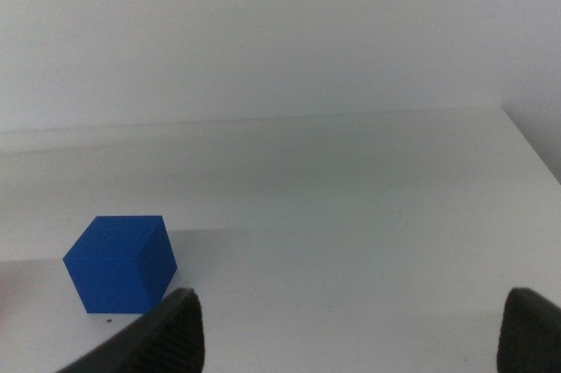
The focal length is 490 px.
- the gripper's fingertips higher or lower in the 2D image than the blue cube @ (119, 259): lower
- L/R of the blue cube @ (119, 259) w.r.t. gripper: left
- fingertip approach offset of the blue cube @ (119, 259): 179 mm
